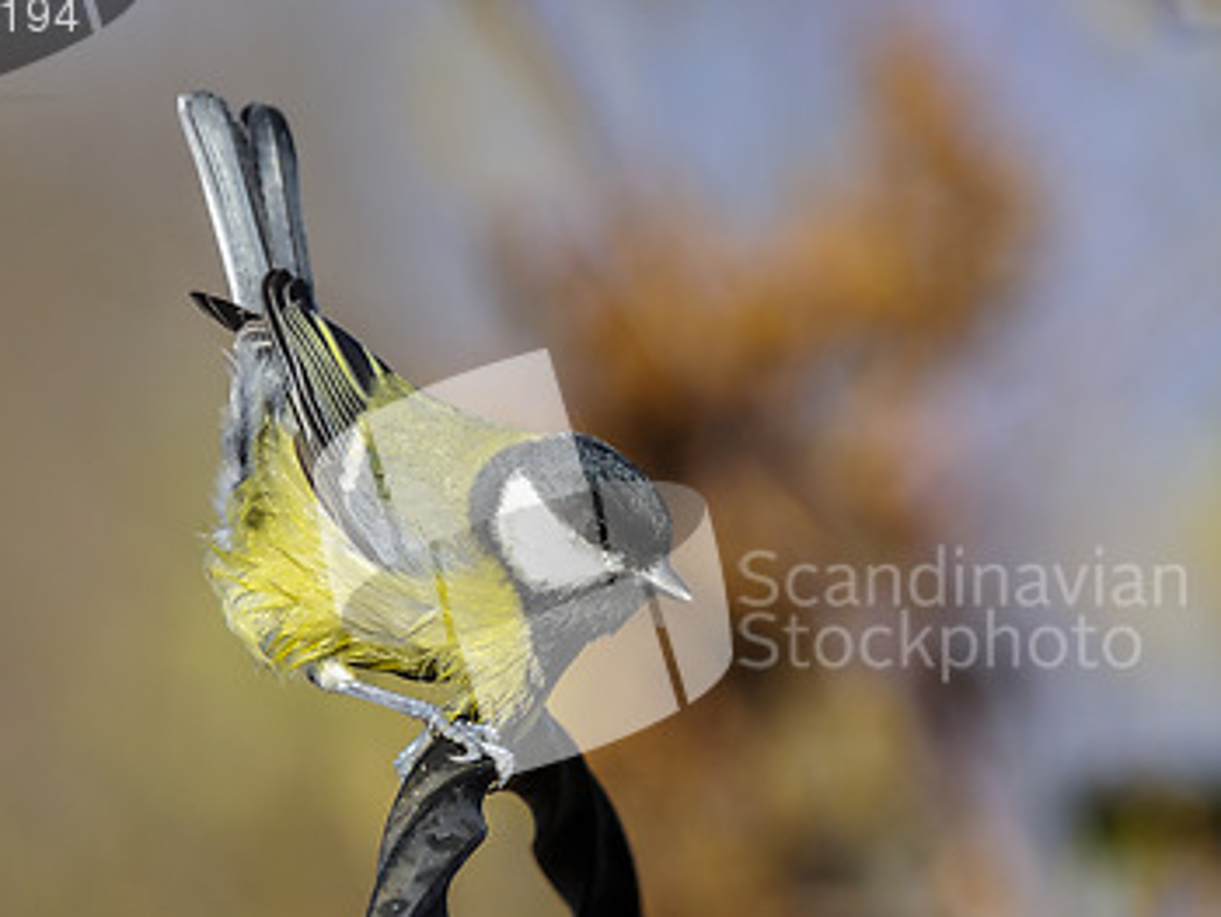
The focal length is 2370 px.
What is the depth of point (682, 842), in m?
0.495
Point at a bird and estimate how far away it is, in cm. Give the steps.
Location: (395, 496)
Opposite edges: (179, 99), (556, 733)
Apparent span = sqrt((556 - 179)^2 + (733 - 99)^2) = 738 px
Real span ≈ 11.0 cm
Distance from the camera = focal length * real span / apparent span = 2370 * 11.0 / 738 = 35.3 cm
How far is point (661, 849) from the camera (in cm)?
49.4
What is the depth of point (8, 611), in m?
0.499
